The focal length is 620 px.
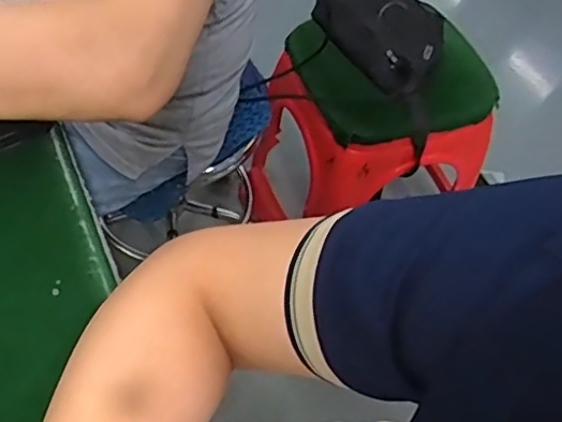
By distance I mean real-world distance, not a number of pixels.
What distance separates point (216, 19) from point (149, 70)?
27.0cm

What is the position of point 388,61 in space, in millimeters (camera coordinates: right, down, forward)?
(149, -211, 925)

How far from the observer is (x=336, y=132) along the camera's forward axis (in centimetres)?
91.6

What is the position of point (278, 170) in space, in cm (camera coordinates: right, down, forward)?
(-1.1, -8.5, 134.4)

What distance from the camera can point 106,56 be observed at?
397 millimetres

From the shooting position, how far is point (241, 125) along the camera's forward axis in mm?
929

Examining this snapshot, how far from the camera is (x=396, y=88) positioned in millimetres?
921

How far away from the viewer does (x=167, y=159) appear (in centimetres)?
80.8

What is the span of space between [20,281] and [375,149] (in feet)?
2.053

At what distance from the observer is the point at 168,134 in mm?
768

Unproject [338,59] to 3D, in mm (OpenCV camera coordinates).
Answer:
(80, -222, 946)

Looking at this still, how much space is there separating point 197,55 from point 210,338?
45.2 cm

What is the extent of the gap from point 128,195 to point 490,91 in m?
0.559

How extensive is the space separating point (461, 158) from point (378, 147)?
6.13 inches

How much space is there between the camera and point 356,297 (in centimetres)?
26.6

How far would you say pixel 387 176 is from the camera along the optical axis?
3.123 feet

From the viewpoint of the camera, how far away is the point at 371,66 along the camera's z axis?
0.941 meters
